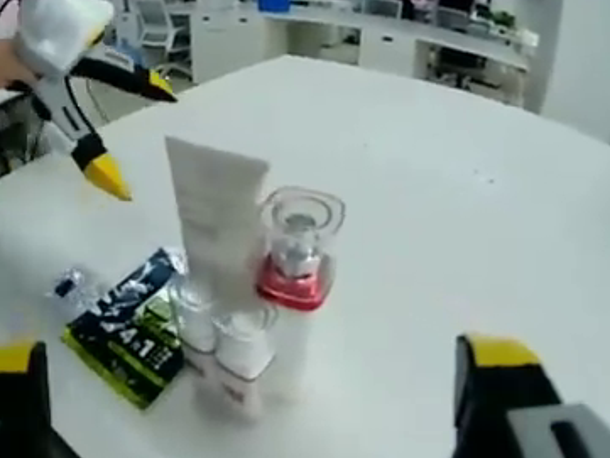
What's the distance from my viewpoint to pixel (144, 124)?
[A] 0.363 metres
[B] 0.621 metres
[B] 0.621 metres
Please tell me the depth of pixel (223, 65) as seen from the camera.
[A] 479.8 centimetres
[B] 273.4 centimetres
[B] 273.4 centimetres
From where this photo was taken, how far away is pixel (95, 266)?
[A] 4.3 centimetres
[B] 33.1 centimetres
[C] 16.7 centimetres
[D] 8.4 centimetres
[B] 33.1 centimetres
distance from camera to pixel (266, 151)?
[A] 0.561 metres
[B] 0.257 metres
[A] 0.561 metres
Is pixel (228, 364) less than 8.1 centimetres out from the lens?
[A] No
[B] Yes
[A] No
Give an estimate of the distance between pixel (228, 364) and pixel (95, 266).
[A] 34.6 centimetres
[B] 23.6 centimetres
[B] 23.6 centimetres
